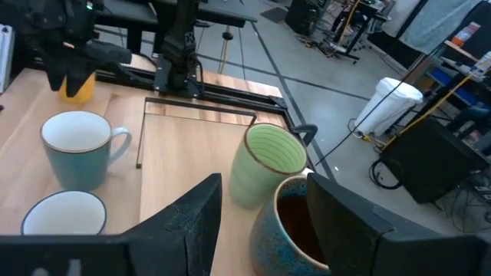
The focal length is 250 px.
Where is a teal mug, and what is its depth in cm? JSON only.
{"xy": [77, 133], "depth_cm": 38.5}
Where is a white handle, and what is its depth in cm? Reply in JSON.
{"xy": [120, 130], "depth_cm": 43.8}
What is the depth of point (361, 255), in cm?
6.6
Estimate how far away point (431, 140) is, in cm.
210.1
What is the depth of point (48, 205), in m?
0.31
